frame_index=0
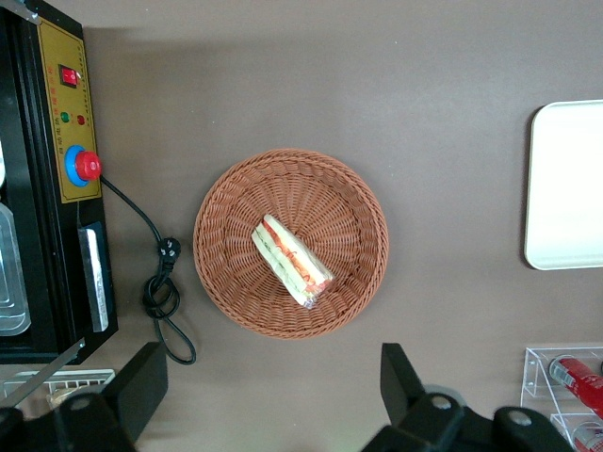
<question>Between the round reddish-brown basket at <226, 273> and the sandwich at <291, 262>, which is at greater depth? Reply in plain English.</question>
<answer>It would be the round reddish-brown basket.</answer>
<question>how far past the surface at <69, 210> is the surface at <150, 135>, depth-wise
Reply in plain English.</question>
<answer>0.076 metres behind.</answer>
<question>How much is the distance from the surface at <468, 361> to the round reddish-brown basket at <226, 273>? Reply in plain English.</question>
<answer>Close to 0.447 metres.</answer>
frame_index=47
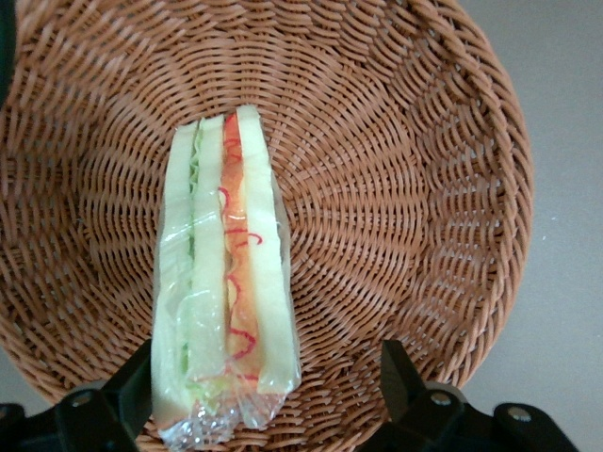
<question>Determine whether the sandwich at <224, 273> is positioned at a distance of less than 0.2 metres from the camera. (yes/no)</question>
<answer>Yes</answer>
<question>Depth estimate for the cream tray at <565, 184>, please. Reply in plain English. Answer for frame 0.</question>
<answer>0.578 metres, roughly.</answer>
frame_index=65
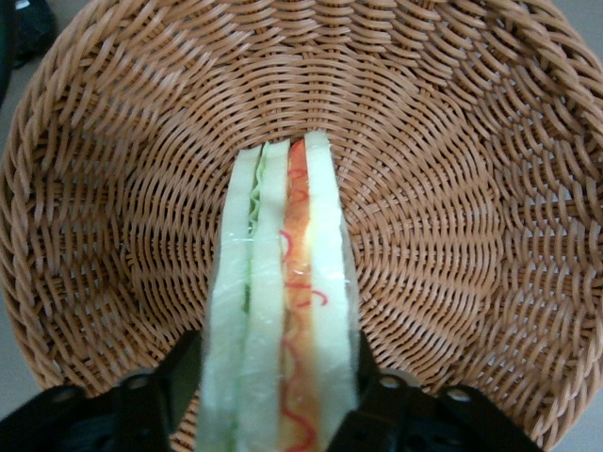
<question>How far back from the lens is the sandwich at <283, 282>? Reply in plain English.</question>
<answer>Roughly 0.140 metres from the viewpoint.</answer>
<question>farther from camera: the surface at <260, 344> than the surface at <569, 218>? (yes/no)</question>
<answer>No</answer>
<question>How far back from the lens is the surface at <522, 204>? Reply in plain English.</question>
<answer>0.194 metres, roughly.</answer>
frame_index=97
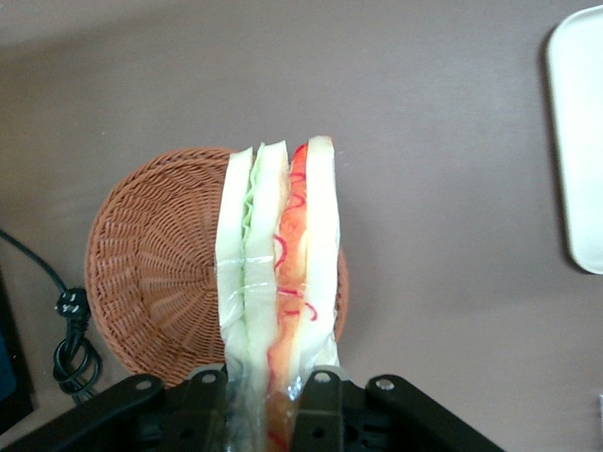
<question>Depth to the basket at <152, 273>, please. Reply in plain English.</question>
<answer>Somewhere near 0.437 metres.</answer>
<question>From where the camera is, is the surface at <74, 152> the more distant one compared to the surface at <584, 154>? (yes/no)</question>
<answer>Yes</answer>
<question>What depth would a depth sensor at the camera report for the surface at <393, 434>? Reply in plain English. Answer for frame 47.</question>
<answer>The camera is 0.084 metres from the surface at <393, 434>.</answer>
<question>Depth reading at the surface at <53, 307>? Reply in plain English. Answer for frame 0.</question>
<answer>About 0.482 metres.</answer>
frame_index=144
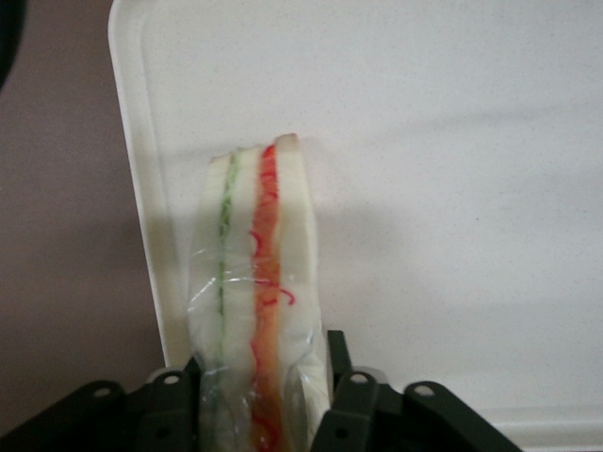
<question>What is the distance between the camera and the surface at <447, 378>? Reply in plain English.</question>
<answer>About 0.207 metres.</answer>
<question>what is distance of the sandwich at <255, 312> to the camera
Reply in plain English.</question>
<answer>Looks like 0.136 metres.</answer>
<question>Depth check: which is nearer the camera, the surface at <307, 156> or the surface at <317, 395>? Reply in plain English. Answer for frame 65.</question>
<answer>The surface at <317, 395> is nearer the lens.</answer>
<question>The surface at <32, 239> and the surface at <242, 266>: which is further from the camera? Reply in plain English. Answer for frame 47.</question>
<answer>The surface at <32, 239>, by depth.</answer>
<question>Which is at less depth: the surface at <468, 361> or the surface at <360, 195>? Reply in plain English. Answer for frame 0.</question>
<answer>Looks like the surface at <360, 195>.</answer>
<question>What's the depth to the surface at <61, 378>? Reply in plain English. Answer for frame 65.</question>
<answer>Roughly 0.179 metres.</answer>
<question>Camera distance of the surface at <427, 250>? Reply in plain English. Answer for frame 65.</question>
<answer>Looks like 0.202 metres.</answer>
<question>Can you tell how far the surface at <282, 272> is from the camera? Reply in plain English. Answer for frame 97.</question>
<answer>I'd estimate 0.131 metres.</answer>
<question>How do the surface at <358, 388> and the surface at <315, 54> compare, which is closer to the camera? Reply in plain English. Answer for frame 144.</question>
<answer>The surface at <358, 388> sits closer.</answer>
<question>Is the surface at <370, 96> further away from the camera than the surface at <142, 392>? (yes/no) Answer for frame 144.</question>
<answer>Yes</answer>
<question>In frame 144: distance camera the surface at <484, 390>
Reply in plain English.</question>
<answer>Estimated at 0.206 metres.</answer>
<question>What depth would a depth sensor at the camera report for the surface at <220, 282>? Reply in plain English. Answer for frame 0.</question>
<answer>0.576 metres.</answer>
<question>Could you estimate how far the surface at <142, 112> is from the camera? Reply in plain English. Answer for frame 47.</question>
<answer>I'd estimate 0.215 metres.</answer>
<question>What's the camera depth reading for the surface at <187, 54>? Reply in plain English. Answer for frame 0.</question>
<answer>Approximately 0.549 metres.</answer>
